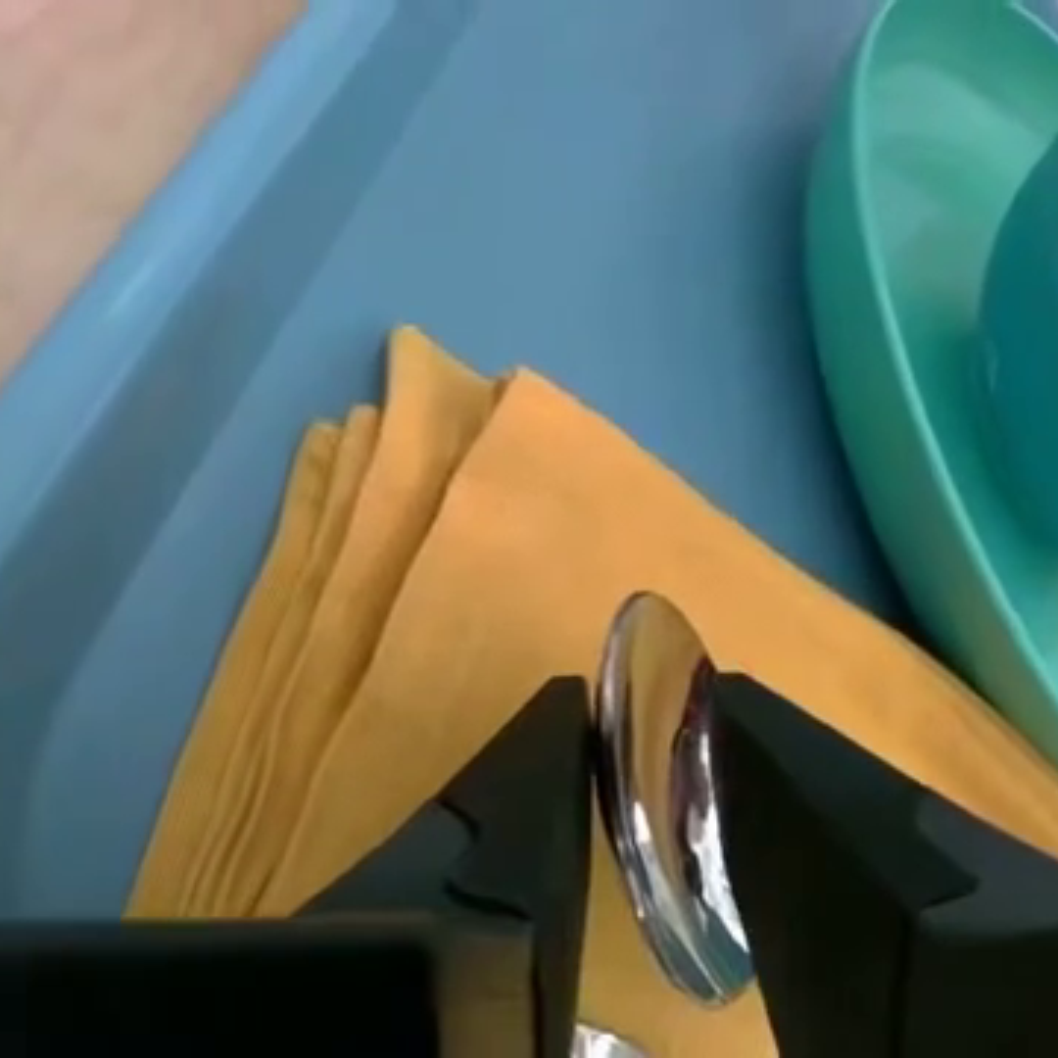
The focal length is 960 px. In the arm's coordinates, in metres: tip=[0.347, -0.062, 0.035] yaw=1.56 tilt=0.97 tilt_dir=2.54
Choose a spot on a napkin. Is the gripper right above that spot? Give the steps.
Napkin: pixel (462, 553)
Spot straight below the gripper: (455, 754)
Gap right in the image: about -0.009 m
Gap up in the image: about 0.024 m
Image right, in the arm's axes = (cos(yaw), sin(yaw)) = (cos(1.56), sin(1.56)) = (0.011, 1.000)
Image up, in the arm's axes = (-sin(yaw), cos(yaw)) = (-1.000, 0.011)
Move = gap right * image right + gap up * image up = -0.009 * (0.011, 1.000) + 0.024 * (-1.000, 0.011) = (-0.024, -0.009) m
Goal = tip + move = (0.347, -0.062) + (-0.024, -0.009) = (0.323, -0.071) m
Length of the move = sqrt((-0.024)^2 + (-0.009)^2) = 0.026 m
Lined up (within 0.02 m)? 0.026 >= 0.02, so no
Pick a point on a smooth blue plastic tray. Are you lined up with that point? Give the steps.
Smooth blue plastic tray: pixel (495, 171)
Spot straight below the gripper: (455, 754)
Gap right in the image: about 0.003 m
Gap up in the image: about 0.110 m
Image right, in the arm's axes = (cos(yaw), sin(yaw)) = (cos(1.56), sin(1.56)) = (0.011, 1.000)
Image up, in the arm's axes = (-sin(yaw), cos(yaw)) = (-1.000, 0.011)
Move = gap right * image right + gap up * image up = 0.003 * (0.011, 1.000) + 0.110 * (-1.000, 0.011) = (-0.110, 0.004) m
Goal = tip + move = (0.347, -0.062) + (-0.110, 0.004) = (0.237, -0.058) m
Length of the move = sqrt((-0.110)^2 + 0.004^2) = 0.110 m
Lined up (within 0.02 m)? 0.110 >= 0.02, so no
